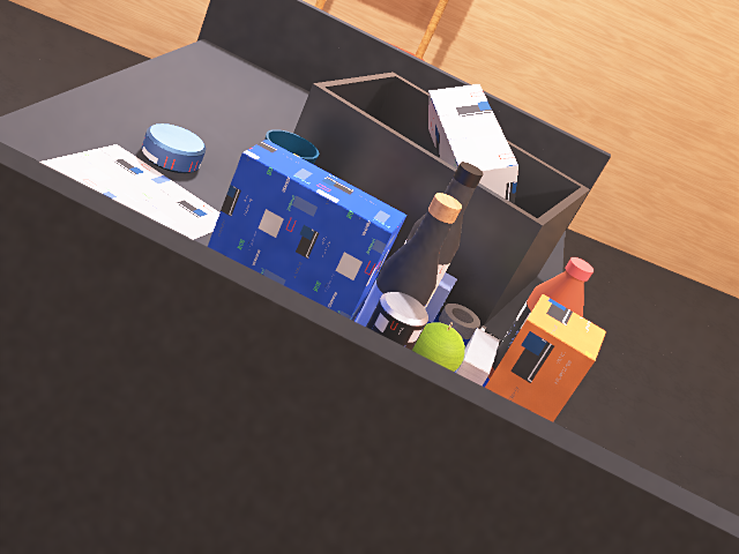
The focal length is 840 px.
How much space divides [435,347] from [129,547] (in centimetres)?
49.0

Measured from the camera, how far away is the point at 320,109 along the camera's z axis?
119.6cm

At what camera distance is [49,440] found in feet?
1.750

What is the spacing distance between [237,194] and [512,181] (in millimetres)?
475

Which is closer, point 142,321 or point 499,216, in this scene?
point 142,321

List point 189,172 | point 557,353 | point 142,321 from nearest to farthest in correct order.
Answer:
point 142,321
point 557,353
point 189,172

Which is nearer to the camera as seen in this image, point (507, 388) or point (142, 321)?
point (142, 321)

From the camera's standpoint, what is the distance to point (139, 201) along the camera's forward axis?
42.21 inches

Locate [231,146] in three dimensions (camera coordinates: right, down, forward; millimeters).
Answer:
(-217, -206, 1326)

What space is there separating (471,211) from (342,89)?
28.7 cm

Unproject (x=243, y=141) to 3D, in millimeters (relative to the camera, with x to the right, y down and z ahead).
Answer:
(-204, -219, 1359)

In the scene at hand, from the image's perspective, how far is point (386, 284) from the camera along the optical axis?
88.3cm

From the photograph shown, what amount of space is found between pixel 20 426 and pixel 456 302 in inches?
28.84

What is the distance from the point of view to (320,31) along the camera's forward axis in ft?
5.378

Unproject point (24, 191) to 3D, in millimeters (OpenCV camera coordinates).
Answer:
(-188, -47, 461)

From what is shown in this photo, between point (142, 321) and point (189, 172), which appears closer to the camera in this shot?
point (142, 321)

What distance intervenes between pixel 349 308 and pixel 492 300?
0.381 m

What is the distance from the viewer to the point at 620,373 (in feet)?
8.560

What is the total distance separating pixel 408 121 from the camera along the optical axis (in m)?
1.409

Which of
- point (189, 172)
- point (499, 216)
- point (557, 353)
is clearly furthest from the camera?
point (189, 172)

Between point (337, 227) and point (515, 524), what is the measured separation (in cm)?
38.3

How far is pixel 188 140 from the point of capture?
3.925ft

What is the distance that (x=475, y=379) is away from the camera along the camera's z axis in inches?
39.85
